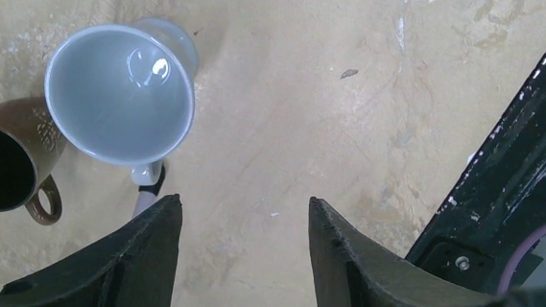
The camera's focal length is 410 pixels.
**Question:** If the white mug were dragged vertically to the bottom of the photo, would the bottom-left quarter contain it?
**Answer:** yes

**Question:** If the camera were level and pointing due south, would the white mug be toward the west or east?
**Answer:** east

